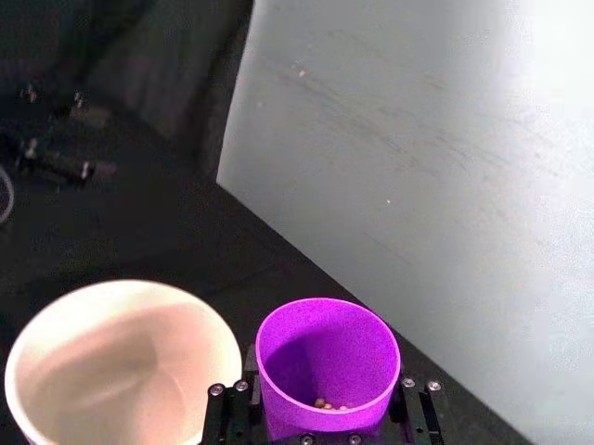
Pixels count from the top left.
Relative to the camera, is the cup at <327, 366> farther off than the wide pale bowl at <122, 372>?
no
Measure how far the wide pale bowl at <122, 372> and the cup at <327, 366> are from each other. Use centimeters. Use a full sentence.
Between the wide pale bowl at <122, 372> and the cup at <327, 366>, the distance is 19.4 centimeters.
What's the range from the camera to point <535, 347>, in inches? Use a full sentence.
The range from the camera to point <535, 347> is 25.4 inches.
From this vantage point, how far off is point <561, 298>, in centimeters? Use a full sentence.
Point <561, 298> sits 60.8 centimeters from the camera.
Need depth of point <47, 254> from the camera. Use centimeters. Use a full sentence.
The camera is separated from point <47, 254> by 37.0 centimeters.
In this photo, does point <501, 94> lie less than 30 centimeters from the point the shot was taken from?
no
